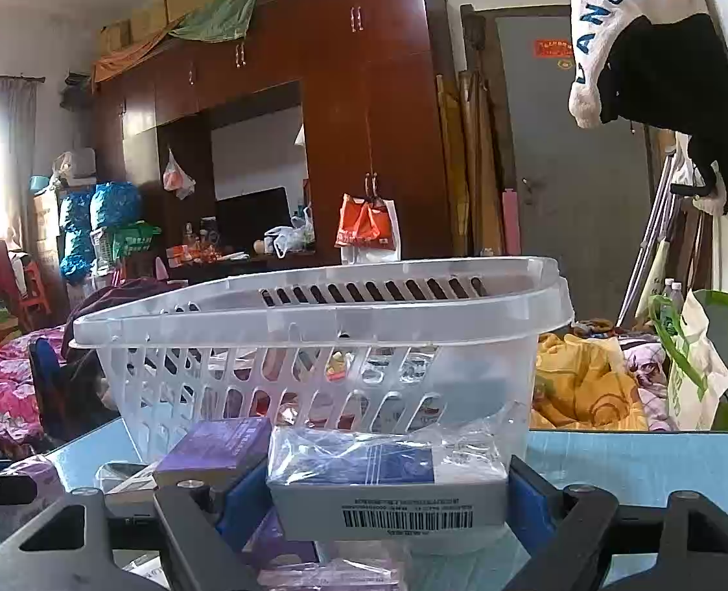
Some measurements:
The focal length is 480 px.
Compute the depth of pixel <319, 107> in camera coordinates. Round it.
approx. 257 centimeters
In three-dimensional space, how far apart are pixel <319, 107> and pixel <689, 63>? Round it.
approx. 200 centimeters
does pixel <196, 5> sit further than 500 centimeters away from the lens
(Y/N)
N
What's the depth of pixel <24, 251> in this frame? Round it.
approx. 311 centimeters
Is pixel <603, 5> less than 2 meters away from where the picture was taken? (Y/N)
Y
